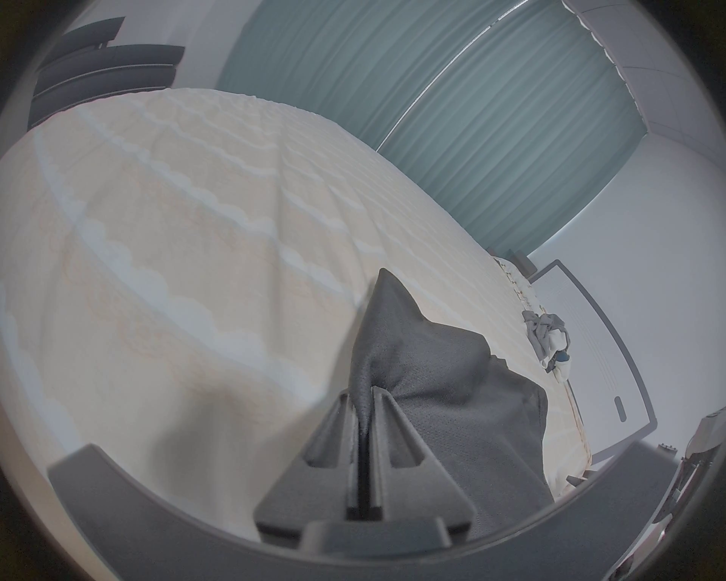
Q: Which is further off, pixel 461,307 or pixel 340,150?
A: Pixel 340,150
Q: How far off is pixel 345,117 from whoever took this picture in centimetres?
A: Around 117 cm
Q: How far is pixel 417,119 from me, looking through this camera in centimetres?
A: Around 111 cm
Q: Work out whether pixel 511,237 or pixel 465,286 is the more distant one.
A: Pixel 511,237
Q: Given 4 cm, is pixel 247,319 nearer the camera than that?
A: Nope
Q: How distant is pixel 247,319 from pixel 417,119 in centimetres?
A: Around 167 cm
